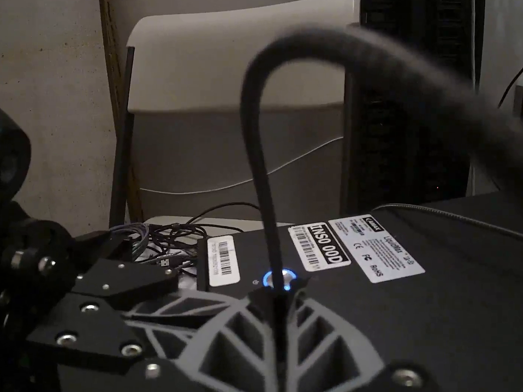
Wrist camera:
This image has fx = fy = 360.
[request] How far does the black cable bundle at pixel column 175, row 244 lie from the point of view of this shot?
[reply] 63.5cm
